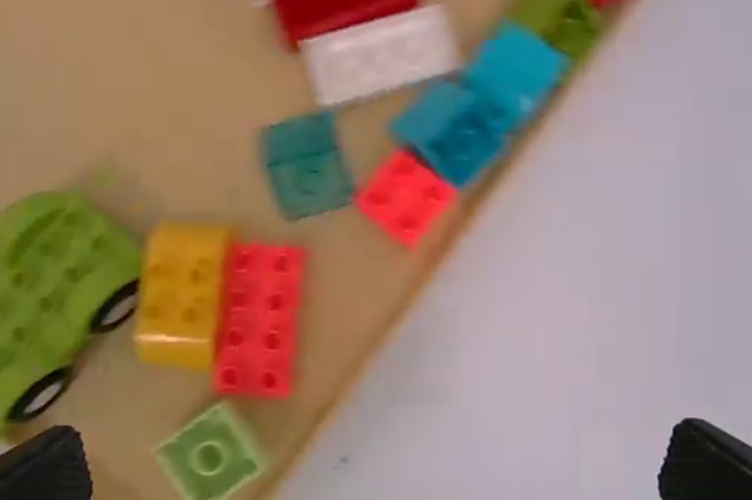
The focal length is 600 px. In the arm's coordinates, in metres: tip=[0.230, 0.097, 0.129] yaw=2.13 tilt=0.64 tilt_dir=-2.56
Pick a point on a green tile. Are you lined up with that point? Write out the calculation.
Green tile: at (212, 458)
Spot straight below the gripper: (383, 390)
Offset right in the image: about -0.068 m
Offset up in the image: about -0.025 m
Image right, in the arm's axes = (cos(yaw), sin(yaw)) = (cos(2.13), sin(2.13)) = (-0.531, 0.848)
Image up, in the arm's axes = (-sin(yaw), cos(yaw)) = (-0.848, -0.531)
Move = offset right * image right + offset up * image up = -0.068 * (-0.531, 0.848) + (-0.025) * (-0.848, -0.531) = (0.057, -0.044) m
New position = tip + move = (0.230, 0.097) + (0.057, -0.044) = (0.287, 0.053) m
Length of the move = sqrt(0.057^2 + (-0.044)^2) = 0.072 m
Lined up (within 0.02 m)? 0.072 >= 0.02, so no
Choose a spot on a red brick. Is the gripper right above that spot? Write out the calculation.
Red brick: at (260, 326)
Spot straight below the gripper: (383, 390)
Offset right in the image: about -0.052 m
Offset up in the image: about 0.028 m
Image right, in the arm's axes = (cos(yaw), sin(yaw)) = (cos(2.13), sin(2.13)) = (-0.531, 0.848)
Image up, in the arm's axes = (-sin(yaw), cos(yaw)) = (-0.848, -0.531)
Move = offset right * image right + offset up * image up = -0.052 * (-0.531, 0.848) + 0.028 * (-0.848, -0.531) = (0.004, -0.059) m
New position = tip + move = (0.230, 0.097) + (0.004, -0.059) = (0.234, 0.038) m
Length of the move = sqrt(0.004^2 + (-0.059)^2) = 0.059 m
Lined up (within 0.02 m)? 0.059 >= 0.02, so no
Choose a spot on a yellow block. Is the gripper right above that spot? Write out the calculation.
Yellow block: at (183, 298)
Spot straight below the gripper: (383, 390)
Offset right in the image: about -0.082 m
Offset up in the image: about 0.039 m
Image right, in the arm's axes = (cos(yaw), sin(yaw)) = (cos(2.13), sin(2.13)) = (-0.531, 0.848)
Image up, in the arm's axes = (-sin(yaw), cos(yaw)) = (-0.848, -0.531)
Move = offset right * image right + offset up * image up = -0.082 * (-0.531, 0.848) + 0.039 * (-0.848, -0.531) = (0.010, -0.090) m
New position = tip + move = (0.230, 0.097) + (0.010, -0.090) = (0.240, 0.007) m
Length of the move = sqrt(0.010^2 + (-0.090)^2) = 0.091 m
Lined up (within 0.02 m)? 0.091 >= 0.02, so no
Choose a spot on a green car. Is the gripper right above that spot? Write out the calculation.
Green car: at (26, 310)
Spot straight below the gripper: (383, 390)
Offset right in the image: about -0.146 m
Offset up in the image: about 0.033 m
Image right, in the arm's axes = (cos(yaw), sin(yaw)) = (cos(2.13), sin(2.13)) = (-0.531, 0.848)
Image up, in the arm's axes = (-sin(yaw), cos(yaw)) = (-0.848, -0.531)
Move = offset right * image right + offset up * image up = -0.146 * (-0.531, 0.848) + 0.033 * (-0.848, -0.531) = (0.050, -0.141) m
New position = tip + move = (0.230, 0.097) + (0.050, -0.141) = (0.280, -0.044) m
Length of the move = sqrt(0.050^2 + (-0.141)^2) = 0.150 m
Lined up (within 0.02 m)? 0.150 >= 0.02, so no
